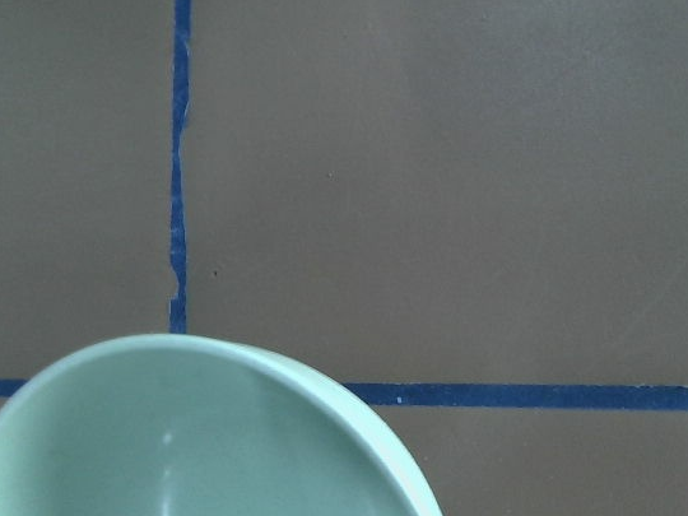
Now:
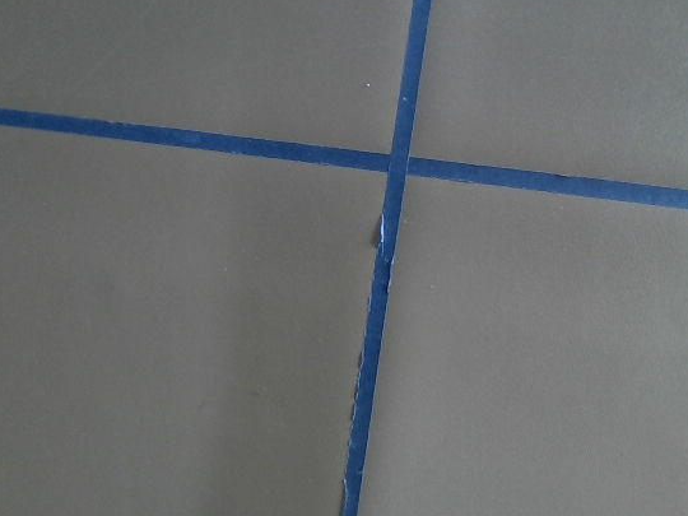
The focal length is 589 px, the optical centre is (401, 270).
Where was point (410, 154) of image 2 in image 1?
out of view
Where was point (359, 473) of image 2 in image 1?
out of view
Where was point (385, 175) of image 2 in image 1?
out of view
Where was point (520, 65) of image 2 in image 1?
out of view
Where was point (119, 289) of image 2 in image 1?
out of view
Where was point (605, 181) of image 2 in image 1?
out of view
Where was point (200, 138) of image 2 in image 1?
out of view
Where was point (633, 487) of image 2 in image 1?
out of view
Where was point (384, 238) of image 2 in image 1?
out of view
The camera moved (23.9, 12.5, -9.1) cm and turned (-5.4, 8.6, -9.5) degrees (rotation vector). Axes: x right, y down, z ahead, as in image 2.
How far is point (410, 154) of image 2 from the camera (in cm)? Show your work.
Match in image 1: out of view, so can't triangulate
Depth by eye ≈ 32.4 cm
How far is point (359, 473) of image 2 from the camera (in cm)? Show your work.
Match in image 1: out of view, so can't triangulate
Depth by eye ≈ 32.8 cm
